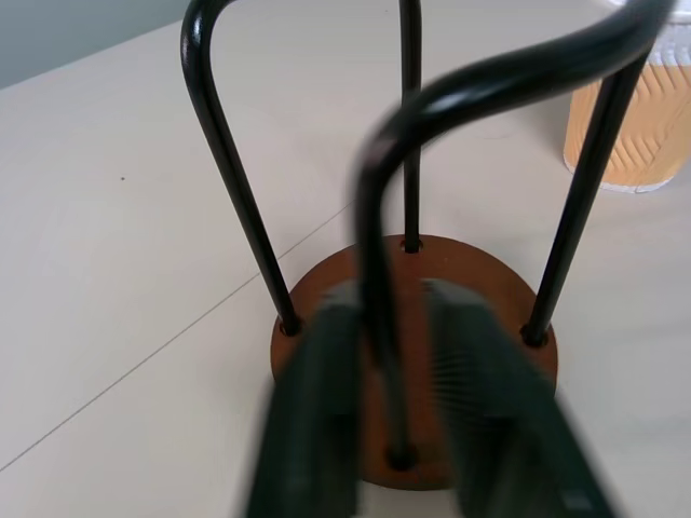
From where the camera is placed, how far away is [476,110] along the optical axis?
0.198ft

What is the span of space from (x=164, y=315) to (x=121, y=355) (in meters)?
0.024

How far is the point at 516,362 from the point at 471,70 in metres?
0.044

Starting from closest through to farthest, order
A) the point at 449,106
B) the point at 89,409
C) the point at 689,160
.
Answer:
the point at 449,106 → the point at 89,409 → the point at 689,160

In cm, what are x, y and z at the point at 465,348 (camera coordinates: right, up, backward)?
(2.0, -1.4, -7.0)

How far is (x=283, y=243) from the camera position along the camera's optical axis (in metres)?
0.218

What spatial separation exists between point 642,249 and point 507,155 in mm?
89

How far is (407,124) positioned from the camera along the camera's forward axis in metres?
0.063

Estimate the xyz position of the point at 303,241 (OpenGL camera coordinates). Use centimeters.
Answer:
(-2.1, 1.0, -21.7)

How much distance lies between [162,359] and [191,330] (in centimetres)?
1.7

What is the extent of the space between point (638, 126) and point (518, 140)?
0.233 ft

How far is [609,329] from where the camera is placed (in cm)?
15.7

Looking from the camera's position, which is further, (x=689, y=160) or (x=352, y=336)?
(x=689, y=160)

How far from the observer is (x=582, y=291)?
0.562ft

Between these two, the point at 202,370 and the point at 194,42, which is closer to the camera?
the point at 194,42

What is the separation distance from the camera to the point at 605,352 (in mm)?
151

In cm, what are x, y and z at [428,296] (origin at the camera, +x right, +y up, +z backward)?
(1.8, -0.8, -9.3)

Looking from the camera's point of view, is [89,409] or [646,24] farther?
[89,409]

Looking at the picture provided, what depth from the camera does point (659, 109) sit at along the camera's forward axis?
0.179 metres

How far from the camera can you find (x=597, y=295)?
0.169m

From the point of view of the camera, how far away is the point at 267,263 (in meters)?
0.132

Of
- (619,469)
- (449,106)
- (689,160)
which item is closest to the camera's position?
(449,106)

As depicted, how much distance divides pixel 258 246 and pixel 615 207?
0.586ft
